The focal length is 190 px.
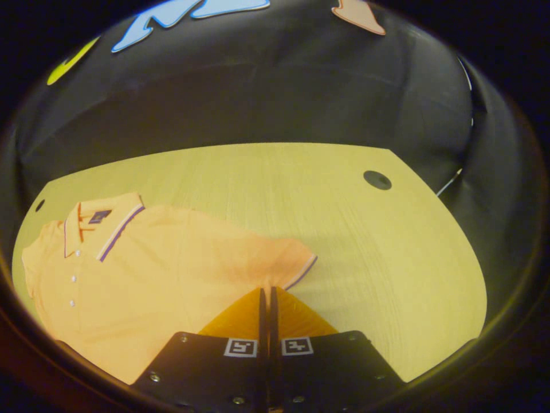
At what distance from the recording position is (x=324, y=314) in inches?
4.98

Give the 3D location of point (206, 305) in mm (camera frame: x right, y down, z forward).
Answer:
(-57, 95, 126)

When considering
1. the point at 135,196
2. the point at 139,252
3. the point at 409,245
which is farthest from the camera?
the point at 135,196

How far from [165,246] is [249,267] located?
0.309ft

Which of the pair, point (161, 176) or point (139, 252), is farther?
point (161, 176)

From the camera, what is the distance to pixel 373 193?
9.45 inches

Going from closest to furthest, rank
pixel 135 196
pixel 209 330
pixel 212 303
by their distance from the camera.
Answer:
pixel 209 330 → pixel 212 303 → pixel 135 196

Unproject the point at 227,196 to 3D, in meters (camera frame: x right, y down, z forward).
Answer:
(-0.059, -0.014, 0.222)

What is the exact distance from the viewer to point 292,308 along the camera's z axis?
10.2cm

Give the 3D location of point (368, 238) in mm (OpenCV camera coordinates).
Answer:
(105, 40, 184)

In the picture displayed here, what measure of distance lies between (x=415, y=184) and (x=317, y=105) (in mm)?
249

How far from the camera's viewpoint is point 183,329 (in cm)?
10.5

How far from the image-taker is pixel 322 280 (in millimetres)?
151

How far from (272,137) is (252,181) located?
0.507 ft

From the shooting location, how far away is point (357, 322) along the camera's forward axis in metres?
0.119

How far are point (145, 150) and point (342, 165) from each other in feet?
1.307

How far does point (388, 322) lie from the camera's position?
114mm

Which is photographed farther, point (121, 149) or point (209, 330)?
point (121, 149)

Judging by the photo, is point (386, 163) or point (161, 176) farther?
point (386, 163)

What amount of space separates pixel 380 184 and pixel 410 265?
0.499 ft

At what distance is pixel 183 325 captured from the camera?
108 millimetres

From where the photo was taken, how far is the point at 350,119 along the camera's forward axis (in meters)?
0.319

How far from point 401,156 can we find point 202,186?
0.479 m
